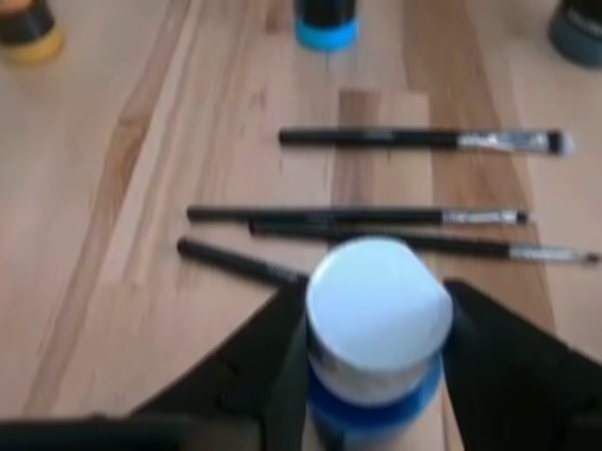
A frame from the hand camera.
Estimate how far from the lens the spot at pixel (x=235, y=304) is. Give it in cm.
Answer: 20.7 cm
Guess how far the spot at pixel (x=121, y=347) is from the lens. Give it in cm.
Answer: 19.9 cm
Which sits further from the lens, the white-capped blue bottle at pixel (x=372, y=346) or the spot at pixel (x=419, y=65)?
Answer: the spot at pixel (x=419, y=65)
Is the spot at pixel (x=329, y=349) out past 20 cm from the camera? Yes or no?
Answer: no
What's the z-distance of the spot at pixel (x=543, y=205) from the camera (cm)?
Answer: 22.6 cm
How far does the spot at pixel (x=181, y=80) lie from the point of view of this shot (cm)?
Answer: 27.4 cm
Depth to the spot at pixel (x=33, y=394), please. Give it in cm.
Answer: 19.2 cm
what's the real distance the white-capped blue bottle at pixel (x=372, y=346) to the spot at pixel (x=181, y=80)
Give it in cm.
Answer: 21.8 cm
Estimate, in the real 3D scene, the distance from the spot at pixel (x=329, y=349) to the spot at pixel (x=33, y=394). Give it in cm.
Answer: 14.5 cm
